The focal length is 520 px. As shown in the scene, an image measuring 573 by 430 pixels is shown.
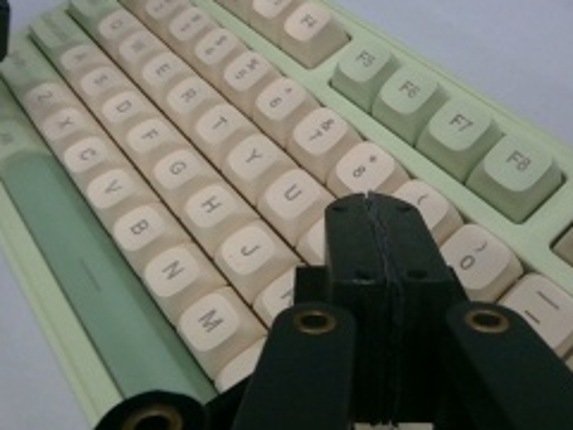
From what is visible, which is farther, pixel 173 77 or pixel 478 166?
pixel 173 77

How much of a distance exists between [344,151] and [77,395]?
0.096 m

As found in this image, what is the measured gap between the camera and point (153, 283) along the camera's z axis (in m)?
0.140

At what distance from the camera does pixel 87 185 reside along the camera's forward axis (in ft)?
0.543

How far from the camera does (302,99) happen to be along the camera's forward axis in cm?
15.7

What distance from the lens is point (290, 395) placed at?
0.186 feet

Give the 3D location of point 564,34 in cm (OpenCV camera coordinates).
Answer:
(11.2, -7.3, 19.9)

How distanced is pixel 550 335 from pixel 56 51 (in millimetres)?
197

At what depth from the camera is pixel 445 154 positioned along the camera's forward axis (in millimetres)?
138

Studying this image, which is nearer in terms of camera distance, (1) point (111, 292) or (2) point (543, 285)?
(2) point (543, 285)

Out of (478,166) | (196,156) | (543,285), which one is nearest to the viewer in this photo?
(543,285)

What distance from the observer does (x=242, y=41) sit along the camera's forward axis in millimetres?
186

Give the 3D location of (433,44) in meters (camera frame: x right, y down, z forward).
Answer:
(0.061, -0.071, 0.211)

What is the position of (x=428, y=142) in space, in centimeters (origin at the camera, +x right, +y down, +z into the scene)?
(4.0, -2.0, 14.2)

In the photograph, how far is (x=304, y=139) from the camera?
0.498 feet

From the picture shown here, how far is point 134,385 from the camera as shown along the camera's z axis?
12.8cm

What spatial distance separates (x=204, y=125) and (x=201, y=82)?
0.063 feet

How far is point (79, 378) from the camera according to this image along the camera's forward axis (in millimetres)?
137

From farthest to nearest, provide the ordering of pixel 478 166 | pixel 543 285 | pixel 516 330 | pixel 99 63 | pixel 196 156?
pixel 99 63 > pixel 196 156 > pixel 478 166 > pixel 543 285 > pixel 516 330

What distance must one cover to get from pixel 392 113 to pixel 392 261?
0.079m

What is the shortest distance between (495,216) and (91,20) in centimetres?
17.5

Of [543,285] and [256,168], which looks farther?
[256,168]
